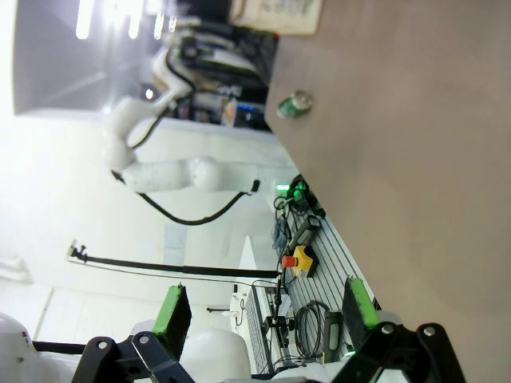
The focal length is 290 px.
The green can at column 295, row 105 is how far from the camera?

696 millimetres.

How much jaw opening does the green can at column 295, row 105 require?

Maybe 56 millimetres.

